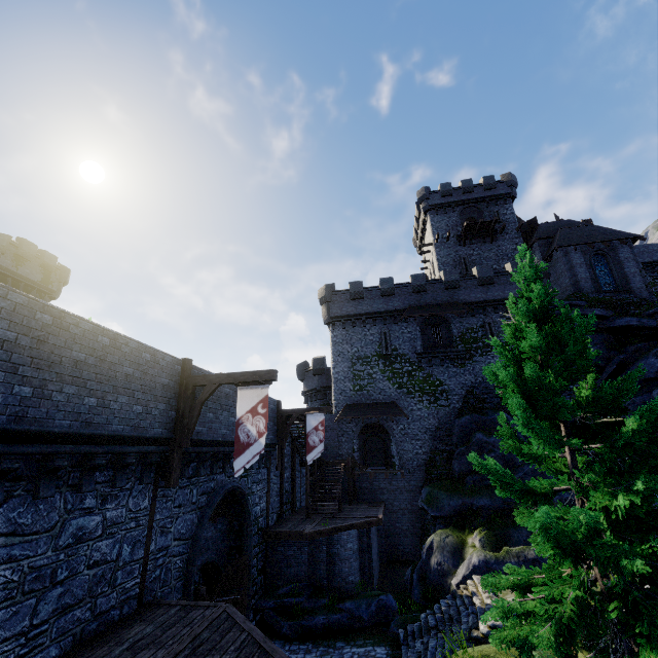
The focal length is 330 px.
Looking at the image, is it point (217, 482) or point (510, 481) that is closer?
point (510, 481)

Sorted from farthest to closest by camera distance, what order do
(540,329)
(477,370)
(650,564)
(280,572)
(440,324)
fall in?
(440,324), (477,370), (280,572), (540,329), (650,564)

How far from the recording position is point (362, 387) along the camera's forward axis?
30.0 metres

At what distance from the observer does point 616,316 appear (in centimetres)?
2633

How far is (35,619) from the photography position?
6.55 m

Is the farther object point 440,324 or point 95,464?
point 440,324

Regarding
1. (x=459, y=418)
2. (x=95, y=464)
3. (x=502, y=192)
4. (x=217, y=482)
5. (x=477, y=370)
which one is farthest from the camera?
(x=502, y=192)

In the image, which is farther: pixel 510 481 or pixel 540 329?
pixel 540 329

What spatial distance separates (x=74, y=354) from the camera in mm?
7375

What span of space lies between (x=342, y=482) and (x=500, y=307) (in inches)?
820

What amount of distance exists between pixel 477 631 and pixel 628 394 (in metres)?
9.45

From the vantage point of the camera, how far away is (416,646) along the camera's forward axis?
11.8 meters

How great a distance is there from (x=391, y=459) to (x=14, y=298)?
89.6 feet

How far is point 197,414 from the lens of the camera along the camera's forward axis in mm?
10562

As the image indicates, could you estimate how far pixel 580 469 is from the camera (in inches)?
247

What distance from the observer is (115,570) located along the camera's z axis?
846 cm

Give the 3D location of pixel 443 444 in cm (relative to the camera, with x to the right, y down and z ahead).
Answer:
(927, 935, 2659)

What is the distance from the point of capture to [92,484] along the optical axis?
7.85m

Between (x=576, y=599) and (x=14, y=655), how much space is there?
391 inches

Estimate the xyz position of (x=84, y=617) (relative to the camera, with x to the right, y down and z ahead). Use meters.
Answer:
(-5.60, 6.61, 7.54)

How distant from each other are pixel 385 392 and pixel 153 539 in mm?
22082

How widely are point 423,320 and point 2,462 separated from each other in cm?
2922

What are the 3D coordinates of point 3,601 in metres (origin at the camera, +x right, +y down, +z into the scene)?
(-6.00, 5.03, 6.06)
